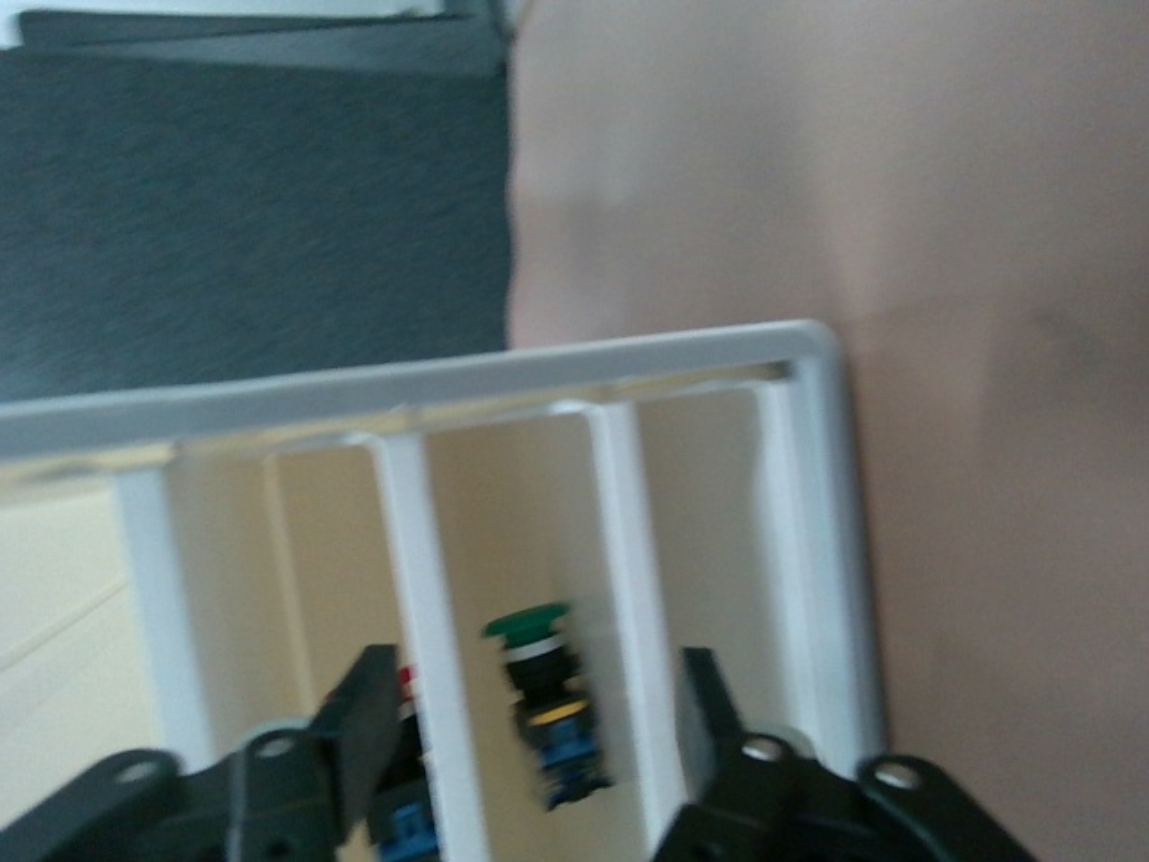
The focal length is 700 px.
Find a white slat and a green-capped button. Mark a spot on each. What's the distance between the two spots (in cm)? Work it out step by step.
White slat: at (620, 593), depth ≈ 23.0 cm
Green-capped button: at (548, 701), depth ≈ 28.5 cm
Offset across the image ≈ 6.2 cm
Depth offset = 28.5 - 23.0 = 5.5 cm
Straight-line distance = √(offset across the image² + depth offset²) = √(6.2² + 5.5²) = 8.3 cm
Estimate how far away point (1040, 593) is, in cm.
18.9
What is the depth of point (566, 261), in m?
0.497
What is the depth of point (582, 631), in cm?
28.5
